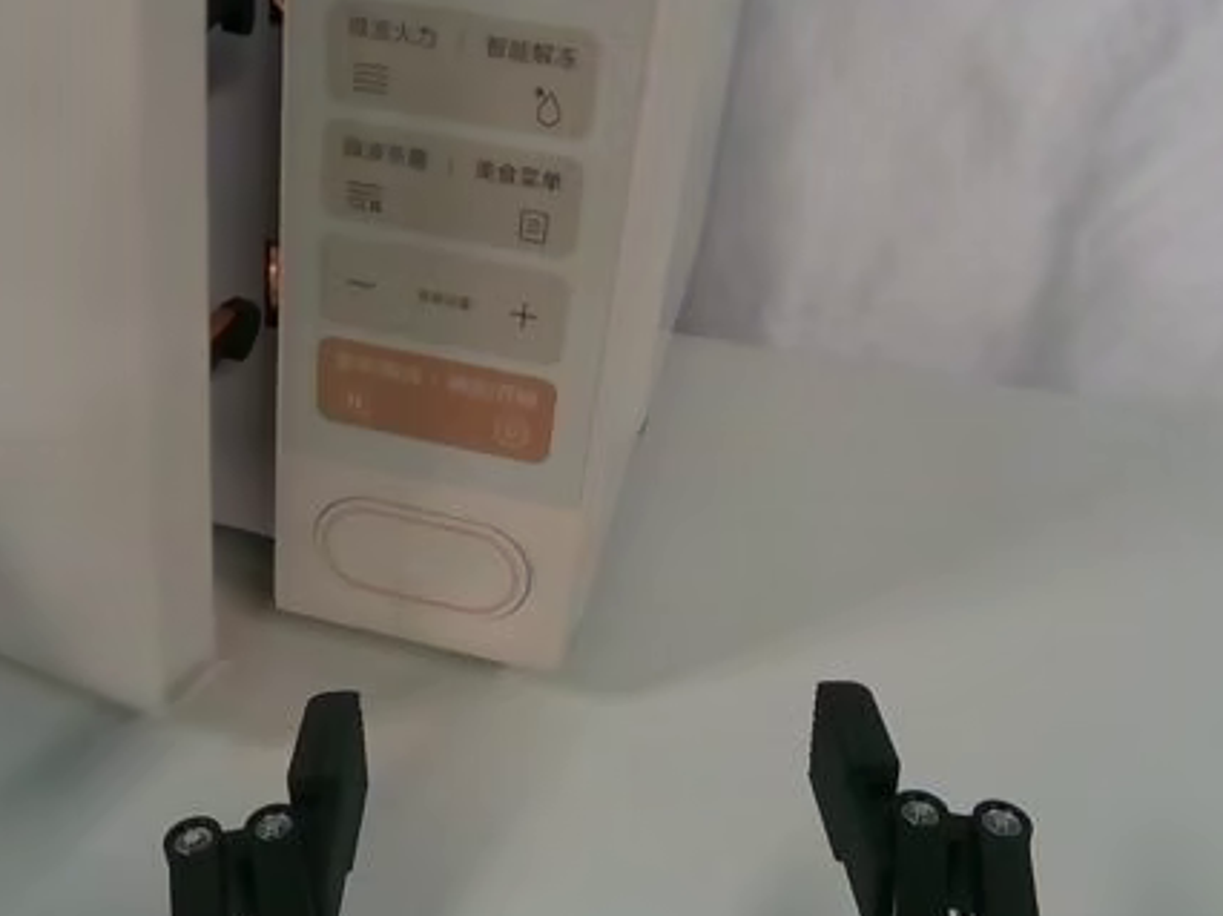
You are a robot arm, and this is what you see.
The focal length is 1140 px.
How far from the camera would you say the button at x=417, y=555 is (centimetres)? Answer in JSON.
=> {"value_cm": 29.1}
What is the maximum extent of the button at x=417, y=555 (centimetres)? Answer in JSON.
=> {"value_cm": 5.7}
